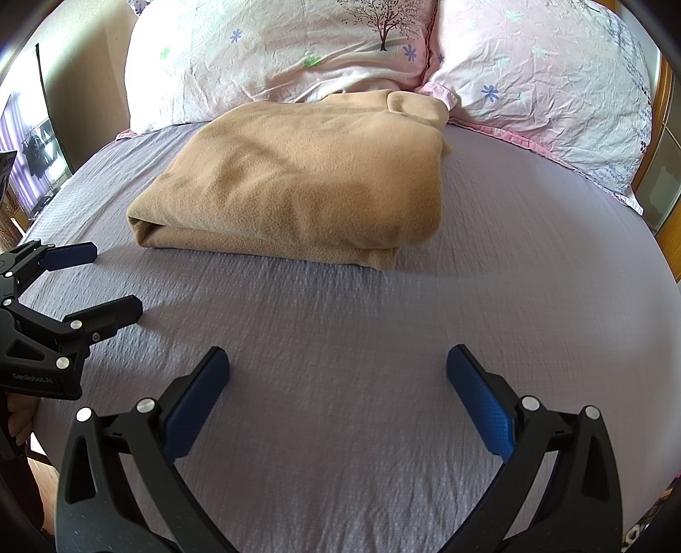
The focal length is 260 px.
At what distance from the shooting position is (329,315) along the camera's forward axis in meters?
0.135

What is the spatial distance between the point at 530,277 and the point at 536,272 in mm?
10

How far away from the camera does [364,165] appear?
11.6 cm

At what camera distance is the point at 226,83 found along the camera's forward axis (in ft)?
0.869

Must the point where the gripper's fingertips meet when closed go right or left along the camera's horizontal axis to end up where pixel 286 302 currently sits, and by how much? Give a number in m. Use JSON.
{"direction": "left", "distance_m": 0.030}

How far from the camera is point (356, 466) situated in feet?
0.300

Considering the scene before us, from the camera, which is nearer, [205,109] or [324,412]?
[324,412]

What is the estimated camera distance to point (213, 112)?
303 millimetres

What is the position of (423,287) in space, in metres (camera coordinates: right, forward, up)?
(0.047, 0.144, -0.005)

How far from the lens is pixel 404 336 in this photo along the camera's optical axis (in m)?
0.127

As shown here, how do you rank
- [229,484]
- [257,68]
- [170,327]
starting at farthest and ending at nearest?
[257,68]
[170,327]
[229,484]

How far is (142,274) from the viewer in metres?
0.152

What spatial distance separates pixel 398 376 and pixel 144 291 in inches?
6.50

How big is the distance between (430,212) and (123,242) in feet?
0.777

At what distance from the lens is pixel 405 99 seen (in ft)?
0.687

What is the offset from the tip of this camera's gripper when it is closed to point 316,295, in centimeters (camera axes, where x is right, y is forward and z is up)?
(-1.4, 1.2, 2.8)

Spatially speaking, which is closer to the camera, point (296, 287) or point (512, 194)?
point (296, 287)

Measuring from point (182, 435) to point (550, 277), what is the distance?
0.740 feet

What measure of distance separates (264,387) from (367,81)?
1.124 ft

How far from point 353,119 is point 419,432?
192 mm

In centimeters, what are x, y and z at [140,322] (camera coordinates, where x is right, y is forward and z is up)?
(-12.5, 13.0, -2.7)

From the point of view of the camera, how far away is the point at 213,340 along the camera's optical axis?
0.411ft

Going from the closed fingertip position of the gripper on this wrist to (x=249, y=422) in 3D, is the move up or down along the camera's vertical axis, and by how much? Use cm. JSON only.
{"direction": "down", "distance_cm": 2.8}

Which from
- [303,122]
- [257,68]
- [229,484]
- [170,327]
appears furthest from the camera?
[257,68]

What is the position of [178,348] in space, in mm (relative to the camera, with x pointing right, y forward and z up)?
(-88, 122, -38)

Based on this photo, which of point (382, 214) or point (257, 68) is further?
point (257, 68)

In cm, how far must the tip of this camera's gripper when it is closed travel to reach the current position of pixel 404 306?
4.0
